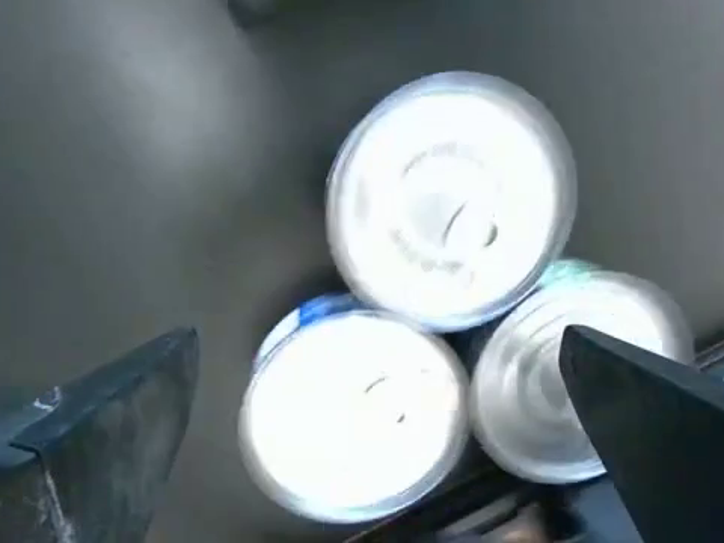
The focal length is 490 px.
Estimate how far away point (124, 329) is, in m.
0.21
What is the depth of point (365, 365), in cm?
18.9
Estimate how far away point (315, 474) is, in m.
0.20
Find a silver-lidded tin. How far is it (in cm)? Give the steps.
Position in the image: (454, 183)
Edge pixels: (369, 302), (531, 97)
Size in the image = sqrt((531 - 369)**2 + (302 - 97)**2) = 261 px
Actual size ~ 9.0 cm
Depth = focal length * actual size / size in the image = 490 * 9.0 / 261 = 16.9 cm
